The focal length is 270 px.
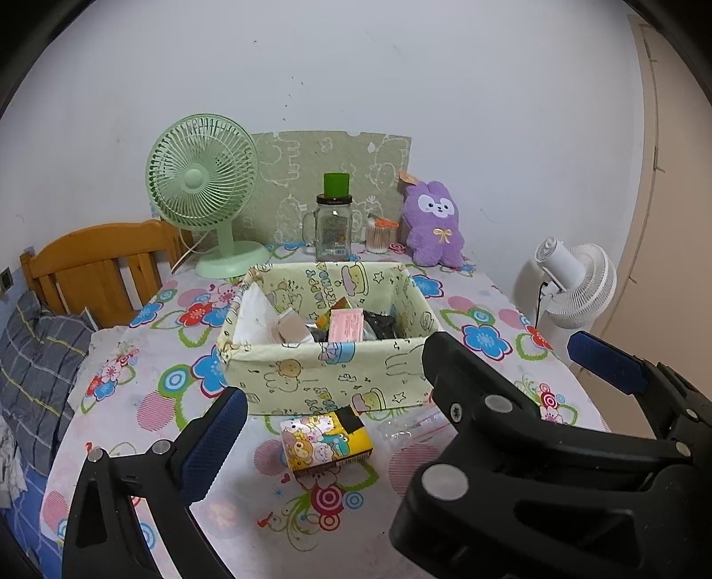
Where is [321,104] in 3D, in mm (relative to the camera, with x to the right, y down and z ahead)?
(-86, -469, 490)

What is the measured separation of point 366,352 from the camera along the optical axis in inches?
8.38

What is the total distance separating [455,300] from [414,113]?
1.504 ft

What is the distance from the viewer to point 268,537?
0.499 feet

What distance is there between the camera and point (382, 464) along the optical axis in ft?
0.722

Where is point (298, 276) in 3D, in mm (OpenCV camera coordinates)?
(-73, -42, 328)

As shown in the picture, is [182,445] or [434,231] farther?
[434,231]

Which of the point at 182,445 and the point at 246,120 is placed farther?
the point at 246,120

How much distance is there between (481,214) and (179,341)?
0.770 meters

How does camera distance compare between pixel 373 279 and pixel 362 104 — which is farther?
pixel 362 104

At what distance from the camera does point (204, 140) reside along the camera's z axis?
31.9 cm

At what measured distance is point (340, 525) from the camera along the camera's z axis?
0.169 meters

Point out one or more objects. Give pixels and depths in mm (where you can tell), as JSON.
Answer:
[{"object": "yellow cartoon tissue pack", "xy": [327, 441], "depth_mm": 213}, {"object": "pale green cartoon-print fabric box", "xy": [329, 379], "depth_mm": 228}, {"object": "green lid", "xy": [337, 185], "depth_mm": 487}, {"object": "purple plush bunny", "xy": [433, 225], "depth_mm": 559}, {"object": "wooden headboard", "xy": [98, 267]}, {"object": "green desk fan", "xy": [204, 196], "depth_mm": 373}]

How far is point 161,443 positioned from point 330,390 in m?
0.178

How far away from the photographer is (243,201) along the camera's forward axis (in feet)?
1.385

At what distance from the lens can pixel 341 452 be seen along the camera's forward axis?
20.6 centimetres

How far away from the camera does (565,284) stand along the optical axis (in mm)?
629

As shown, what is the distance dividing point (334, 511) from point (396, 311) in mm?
239
